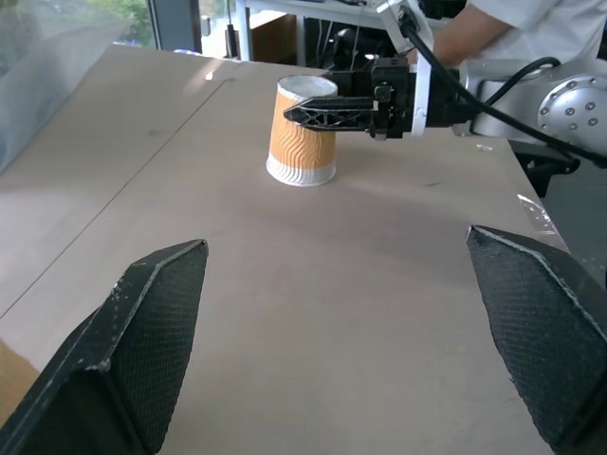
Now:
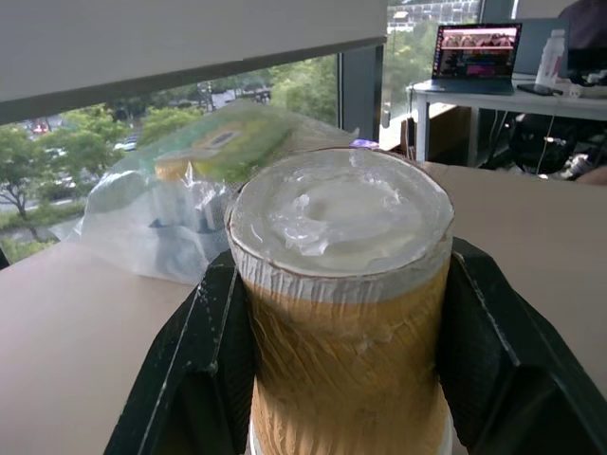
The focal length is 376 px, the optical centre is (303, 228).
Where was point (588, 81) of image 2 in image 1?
out of view
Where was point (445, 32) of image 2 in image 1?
out of view
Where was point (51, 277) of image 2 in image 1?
out of view
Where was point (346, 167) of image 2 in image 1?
moved
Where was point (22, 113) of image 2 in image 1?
out of view
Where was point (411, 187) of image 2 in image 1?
moved
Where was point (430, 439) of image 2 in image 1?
on the gripper
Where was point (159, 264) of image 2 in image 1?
out of view
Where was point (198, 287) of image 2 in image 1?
on the gripper
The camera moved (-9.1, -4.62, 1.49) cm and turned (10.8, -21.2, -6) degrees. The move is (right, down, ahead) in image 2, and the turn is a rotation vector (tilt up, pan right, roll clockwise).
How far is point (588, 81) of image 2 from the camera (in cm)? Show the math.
Same point in image 1: out of view, so can't triangulate
Estimated depth ≈ 128.4 cm
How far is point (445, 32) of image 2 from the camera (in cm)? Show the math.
Same point in image 1: out of view, so can't triangulate
Estimated depth ≈ 139.5 cm
